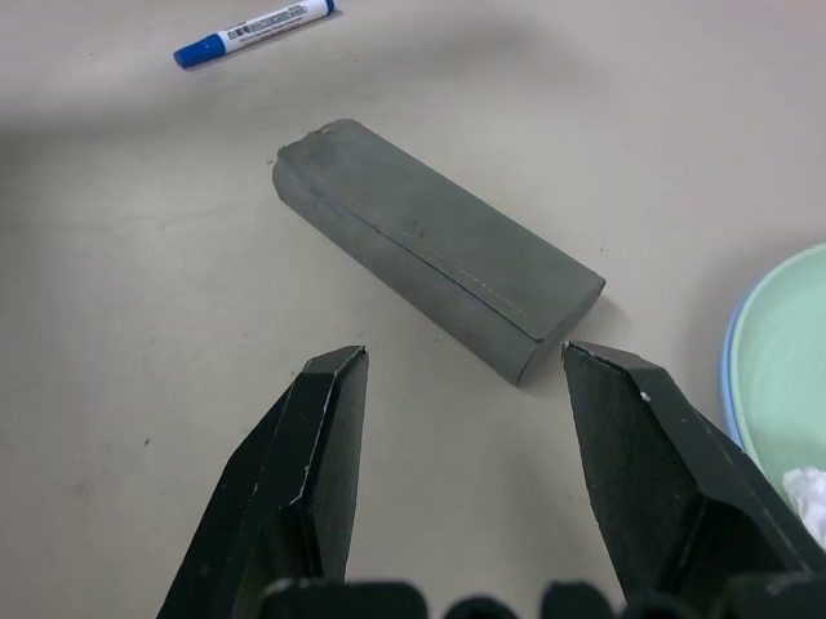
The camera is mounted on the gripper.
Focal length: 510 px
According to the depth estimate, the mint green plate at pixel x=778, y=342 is 191 mm from the camera.
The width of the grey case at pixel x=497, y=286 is 50 mm.
